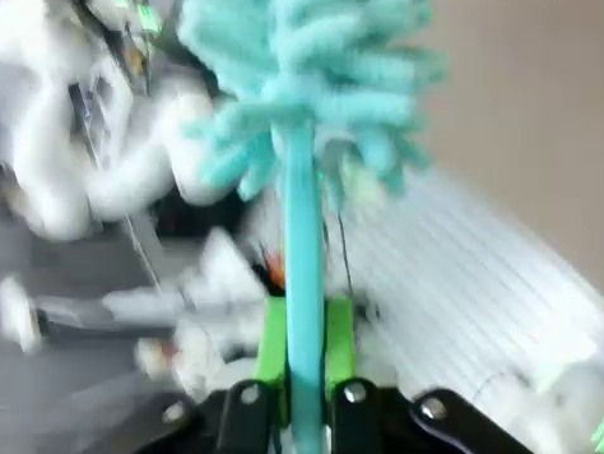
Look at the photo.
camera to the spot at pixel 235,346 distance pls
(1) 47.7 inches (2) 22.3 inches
(1) 47.7 inches
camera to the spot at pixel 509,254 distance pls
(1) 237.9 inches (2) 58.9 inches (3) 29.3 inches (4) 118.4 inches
(3) 29.3 inches
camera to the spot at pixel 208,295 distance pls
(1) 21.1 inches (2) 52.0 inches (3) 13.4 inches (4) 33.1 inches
(2) 52.0 inches
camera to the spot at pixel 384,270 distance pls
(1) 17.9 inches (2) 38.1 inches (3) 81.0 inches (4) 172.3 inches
(2) 38.1 inches
